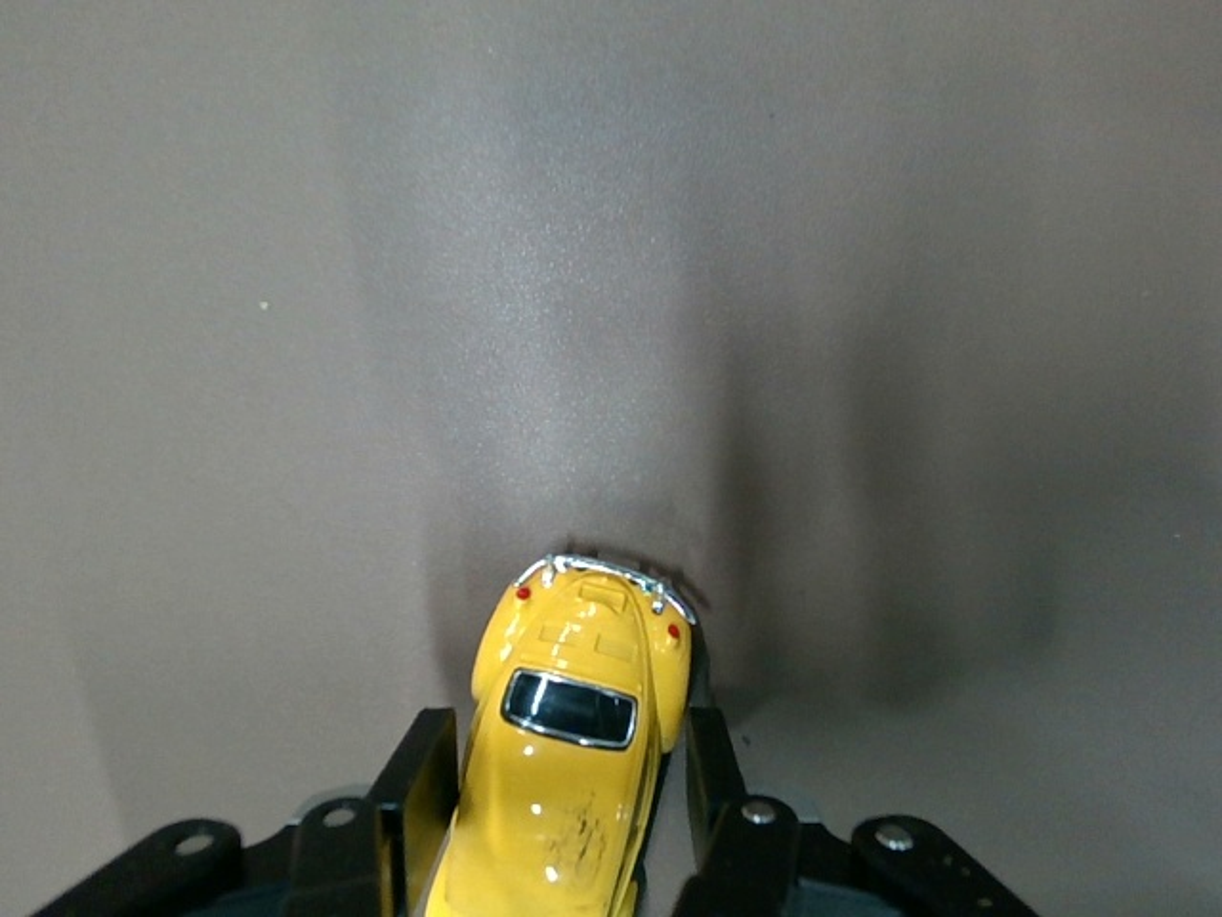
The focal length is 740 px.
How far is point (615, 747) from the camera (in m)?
0.139
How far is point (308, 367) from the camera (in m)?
0.155
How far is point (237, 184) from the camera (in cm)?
14.9
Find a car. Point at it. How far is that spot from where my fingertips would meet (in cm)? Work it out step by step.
Where the fingertips would meet: at (570, 746), depth ≈ 16.4 cm
Car: at (583, 660), depth ≈ 14.0 cm
Forward = object depth - fingertip depth = 14.0 - 16.4 = -2.4 cm
Right of the fingertips ≈ 0.4 cm
Down from the fingertips ≈ -2.6 cm
Total distance = √(forward² + right² + down²) = √((-2.4)² + 0.4² + (-2.6)²) = 3.6 cm
